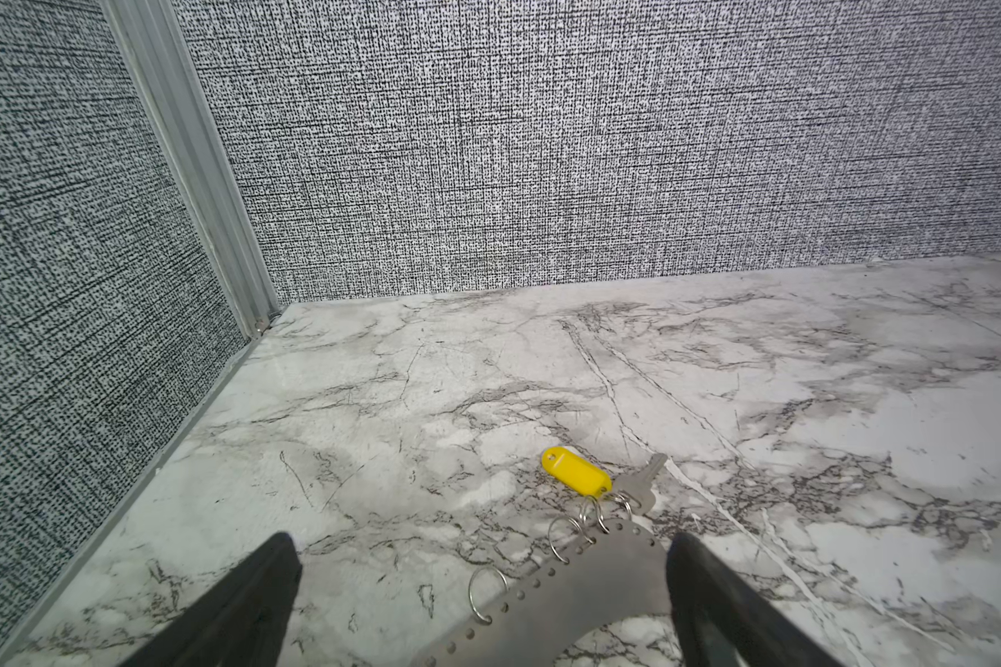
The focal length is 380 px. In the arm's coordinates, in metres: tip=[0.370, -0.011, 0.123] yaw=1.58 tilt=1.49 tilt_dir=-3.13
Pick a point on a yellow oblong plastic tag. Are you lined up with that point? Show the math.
Yellow oblong plastic tag: at (575, 471)
Going straight down, the gripper lands: below the image
Error right in the image ≈ 0.061 m
Error up in the image ≈ 0.118 m
Image right, in the arm's axes = (cos(yaw), sin(yaw)) = (cos(1.58), sin(1.58)) = (-0.009, 1.000)
Image up, in the arm's axes = (-sin(yaw), cos(yaw)) = (-1.000, -0.009)
Move = error right * image right + error up * image up = 0.061 * (-0.009, 1.000) + 0.118 * (-1.000, -0.009) = (-0.119, 0.060) m
Target = tip + move = (0.370, -0.011) + (-0.119, 0.060) = (0.251, 0.049) m
Distance to move = sqrt((-0.119)^2 + 0.060^2) = 0.133 m
Lined up (within 0.02 m)? 0.133 >= 0.02, so no
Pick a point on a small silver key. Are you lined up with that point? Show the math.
Small silver key: at (642, 486)
Going straight down, the gripper lands: below the image
Error right in the image ≈ 0.103 m
Error up in the image ≈ 0.108 m
Image right, in the arm's axes = (cos(yaw), sin(yaw)) = (cos(1.58), sin(1.58)) = (-0.009, 1.000)
Image up, in the arm's axes = (-sin(yaw), cos(yaw)) = (-1.000, -0.009)
Move = error right * image right + error up * image up = 0.103 * (-0.009, 1.000) + 0.108 * (-1.000, -0.009) = (-0.109, 0.102) m
Target = tip + move = (0.370, -0.011) + (-0.109, 0.102) = (0.261, 0.091) m
Distance to move = sqrt((-0.109)^2 + 0.102^2) = 0.149 m
Lined up (within 0.02 m)? 0.149 >= 0.02, so no
